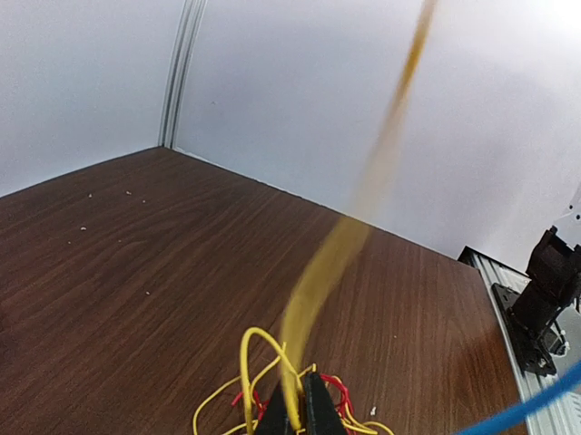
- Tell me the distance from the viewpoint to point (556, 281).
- 0.288 metres
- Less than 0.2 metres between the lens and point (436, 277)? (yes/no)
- No
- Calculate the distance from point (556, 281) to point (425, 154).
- 0.319 metres
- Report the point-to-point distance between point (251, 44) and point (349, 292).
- 0.502 metres
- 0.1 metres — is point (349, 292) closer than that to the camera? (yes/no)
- No
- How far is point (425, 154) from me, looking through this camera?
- 0.517 metres
